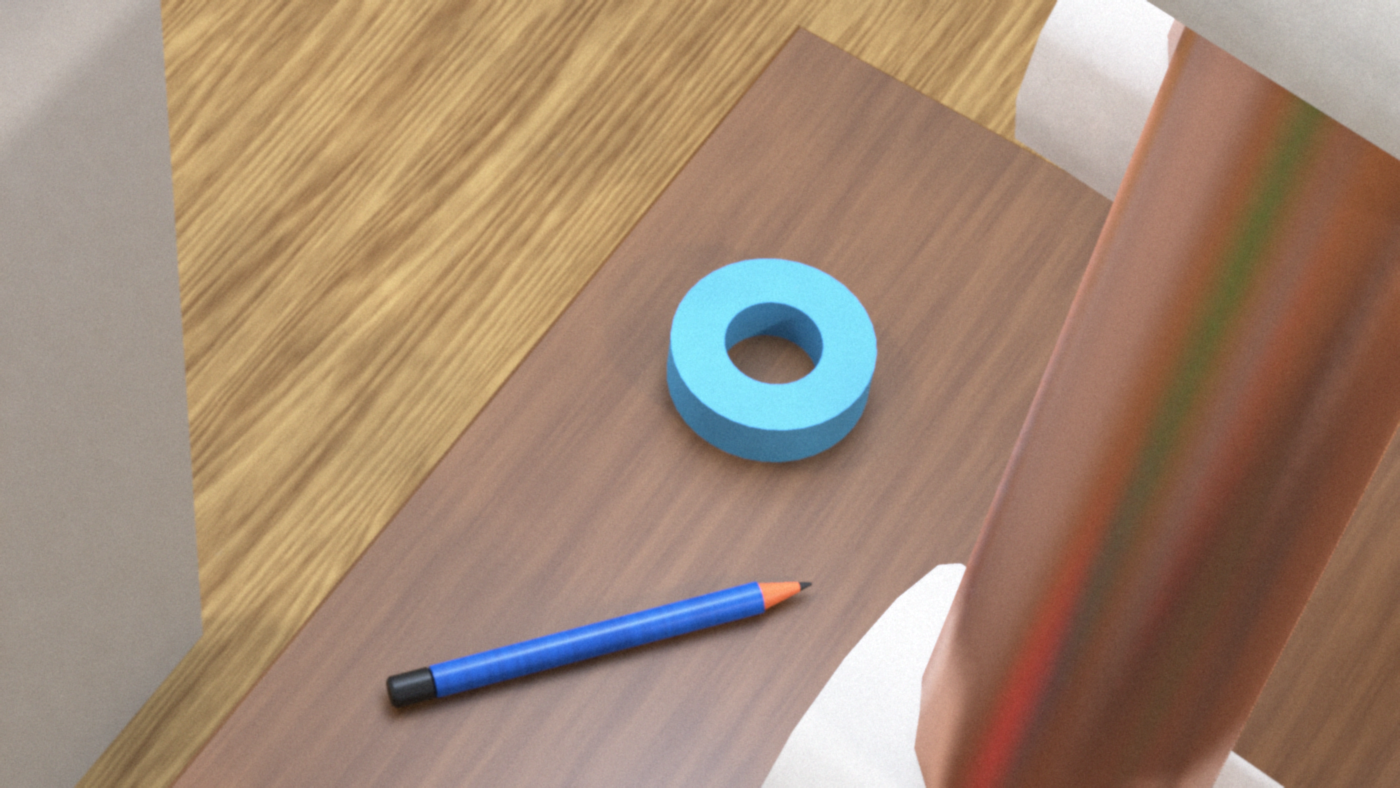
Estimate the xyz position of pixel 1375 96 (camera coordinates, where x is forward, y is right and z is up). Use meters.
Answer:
(0.689, 0.127, 0.056)

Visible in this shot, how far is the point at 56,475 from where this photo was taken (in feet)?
5.510

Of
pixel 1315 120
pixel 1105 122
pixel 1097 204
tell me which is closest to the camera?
pixel 1315 120

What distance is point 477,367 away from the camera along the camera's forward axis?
2075 mm

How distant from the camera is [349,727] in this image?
3.622 feet

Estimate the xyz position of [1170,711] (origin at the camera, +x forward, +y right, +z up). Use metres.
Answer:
(0.842, 0.109, -0.073)

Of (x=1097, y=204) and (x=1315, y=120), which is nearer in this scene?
(x=1315, y=120)

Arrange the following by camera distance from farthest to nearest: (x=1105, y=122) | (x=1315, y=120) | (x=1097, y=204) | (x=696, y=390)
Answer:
1. (x=1097, y=204)
2. (x=696, y=390)
3. (x=1105, y=122)
4. (x=1315, y=120)

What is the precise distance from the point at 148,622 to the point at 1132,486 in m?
1.156

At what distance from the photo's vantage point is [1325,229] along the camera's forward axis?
2.392ft

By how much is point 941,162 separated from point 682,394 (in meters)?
0.139

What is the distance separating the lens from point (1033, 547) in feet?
2.725

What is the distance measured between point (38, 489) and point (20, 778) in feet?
0.746

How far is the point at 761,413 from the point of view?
3.790 feet

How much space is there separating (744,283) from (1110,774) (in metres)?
0.357

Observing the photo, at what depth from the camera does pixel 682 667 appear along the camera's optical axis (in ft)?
3.689

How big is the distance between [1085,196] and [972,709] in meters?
0.398

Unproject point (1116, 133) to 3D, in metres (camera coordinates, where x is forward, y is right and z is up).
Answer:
(0.906, 0.103, 0.065)

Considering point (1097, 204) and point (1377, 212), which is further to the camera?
point (1097, 204)

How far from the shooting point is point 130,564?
1.819 m

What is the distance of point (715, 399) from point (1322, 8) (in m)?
0.492

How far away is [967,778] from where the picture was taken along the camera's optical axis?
88.2 cm

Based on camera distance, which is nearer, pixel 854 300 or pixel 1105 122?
pixel 1105 122
